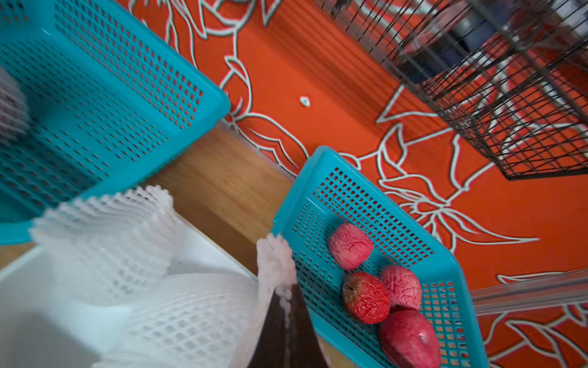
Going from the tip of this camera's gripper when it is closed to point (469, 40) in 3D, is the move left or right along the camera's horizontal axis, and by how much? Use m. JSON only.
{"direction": "right", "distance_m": 0.129}

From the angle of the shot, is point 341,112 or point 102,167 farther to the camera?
point 341,112

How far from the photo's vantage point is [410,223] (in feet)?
1.282

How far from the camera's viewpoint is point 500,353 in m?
0.422

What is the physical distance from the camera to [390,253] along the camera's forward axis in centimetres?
43.2

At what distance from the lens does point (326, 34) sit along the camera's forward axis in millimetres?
308

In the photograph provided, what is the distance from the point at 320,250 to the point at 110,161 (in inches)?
13.73

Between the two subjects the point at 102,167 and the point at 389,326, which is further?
the point at 389,326

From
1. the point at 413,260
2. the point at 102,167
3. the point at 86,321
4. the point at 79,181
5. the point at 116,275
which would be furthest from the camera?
the point at 413,260

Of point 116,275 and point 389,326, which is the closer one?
point 116,275

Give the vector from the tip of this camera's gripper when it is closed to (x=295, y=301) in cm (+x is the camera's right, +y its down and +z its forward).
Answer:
(0.2, -0.6, -1.4)

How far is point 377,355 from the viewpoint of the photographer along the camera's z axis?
0.326m

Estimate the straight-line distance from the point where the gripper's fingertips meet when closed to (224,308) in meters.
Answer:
0.124

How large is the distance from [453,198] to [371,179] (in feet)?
0.483

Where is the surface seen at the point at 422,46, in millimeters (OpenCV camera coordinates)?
(103, -95, 157)

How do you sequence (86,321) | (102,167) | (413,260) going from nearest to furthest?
(86,321)
(102,167)
(413,260)

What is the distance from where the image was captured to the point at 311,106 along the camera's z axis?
0.377 meters

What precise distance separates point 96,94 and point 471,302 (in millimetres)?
686

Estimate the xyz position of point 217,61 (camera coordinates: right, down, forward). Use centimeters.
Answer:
(-13.1, -20.6, 38.8)

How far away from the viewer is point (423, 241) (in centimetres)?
39.9

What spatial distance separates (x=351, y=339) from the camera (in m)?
0.320

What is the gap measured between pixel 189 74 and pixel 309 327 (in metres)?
0.341

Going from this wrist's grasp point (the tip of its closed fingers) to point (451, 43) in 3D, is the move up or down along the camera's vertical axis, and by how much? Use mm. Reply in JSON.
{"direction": "up", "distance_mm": 140}

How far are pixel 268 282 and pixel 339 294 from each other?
0.302 metres

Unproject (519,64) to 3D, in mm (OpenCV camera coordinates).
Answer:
(289, -133, 256)

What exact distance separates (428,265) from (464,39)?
401mm

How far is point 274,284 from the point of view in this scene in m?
0.095
